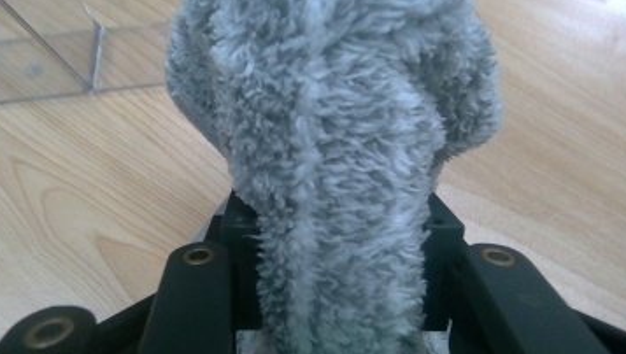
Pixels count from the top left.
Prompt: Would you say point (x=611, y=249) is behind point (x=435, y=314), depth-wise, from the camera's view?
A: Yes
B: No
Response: A

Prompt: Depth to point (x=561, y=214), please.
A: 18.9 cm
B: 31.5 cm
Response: A

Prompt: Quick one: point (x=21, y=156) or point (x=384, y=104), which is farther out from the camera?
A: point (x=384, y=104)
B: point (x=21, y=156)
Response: B

